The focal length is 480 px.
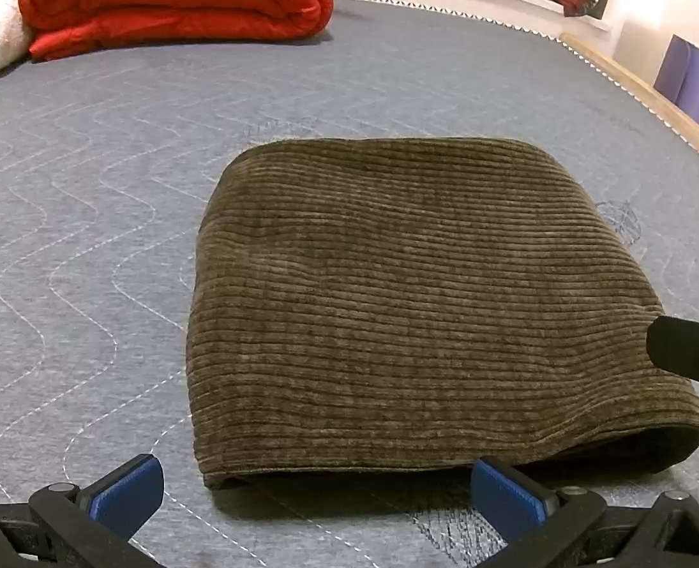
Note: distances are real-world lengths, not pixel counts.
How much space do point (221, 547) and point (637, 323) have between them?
27.8cm

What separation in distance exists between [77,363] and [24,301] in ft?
0.28

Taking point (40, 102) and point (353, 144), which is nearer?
point (353, 144)

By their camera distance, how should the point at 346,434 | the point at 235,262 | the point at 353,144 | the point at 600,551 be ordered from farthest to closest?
the point at 353,144, the point at 235,262, the point at 346,434, the point at 600,551

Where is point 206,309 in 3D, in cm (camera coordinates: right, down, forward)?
(-7.2, 1.2, 23.2)

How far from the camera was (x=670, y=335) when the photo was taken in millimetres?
142

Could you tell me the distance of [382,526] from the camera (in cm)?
22.1

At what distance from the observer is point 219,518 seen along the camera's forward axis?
0.698 ft

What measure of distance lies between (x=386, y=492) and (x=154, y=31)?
87.6 centimetres

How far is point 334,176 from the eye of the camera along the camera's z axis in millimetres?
322

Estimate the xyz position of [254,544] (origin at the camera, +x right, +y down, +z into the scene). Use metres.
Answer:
(-0.046, 0.127, 0.205)

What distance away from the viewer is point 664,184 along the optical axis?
63.5 centimetres

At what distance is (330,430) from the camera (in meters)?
0.20

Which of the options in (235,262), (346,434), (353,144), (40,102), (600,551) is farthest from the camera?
(40,102)

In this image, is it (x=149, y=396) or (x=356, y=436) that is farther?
(x=149, y=396)

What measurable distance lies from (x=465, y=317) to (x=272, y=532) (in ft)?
0.51

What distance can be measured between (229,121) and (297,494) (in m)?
0.45

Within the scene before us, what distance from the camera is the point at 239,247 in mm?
265

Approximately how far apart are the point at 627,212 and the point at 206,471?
1.848 ft

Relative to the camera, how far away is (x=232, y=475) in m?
0.19

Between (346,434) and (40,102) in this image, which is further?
(40,102)

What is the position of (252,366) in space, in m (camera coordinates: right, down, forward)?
(-0.044, 0.037, 0.210)

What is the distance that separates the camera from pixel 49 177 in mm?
421
